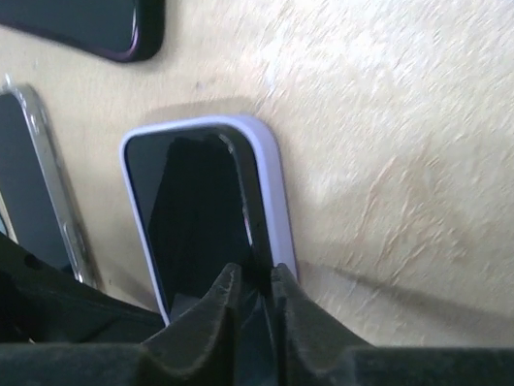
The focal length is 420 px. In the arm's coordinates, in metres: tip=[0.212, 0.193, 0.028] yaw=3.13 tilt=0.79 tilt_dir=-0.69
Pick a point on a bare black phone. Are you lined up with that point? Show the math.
Bare black phone: pixel (106, 22)
Where the gripper would land if lowered straight down: (261, 268)
Offset right in the image ≈ -0.074 m
Offset up in the image ≈ 0.081 m
Image right, in the arm's axes = (cos(yaw), sin(yaw)) = (cos(3.13), sin(3.13)) = (-1.000, 0.012)
Image up, in the arm's axes = (-sin(yaw), cos(yaw)) = (-0.012, -1.000)
Move = offset right · image right + offset up · image up = -0.074 · (-1.000, 0.012) + 0.081 · (-0.012, -1.000) = (0.073, -0.082) m
New position = tip + move = (0.212, 0.193) + (0.073, -0.082) = (0.285, 0.111) m
Distance to move = √(0.073² + (-0.082)²) = 0.110 m
Lined up (within 0.02 m)? 0.110 ≥ 0.02, so no
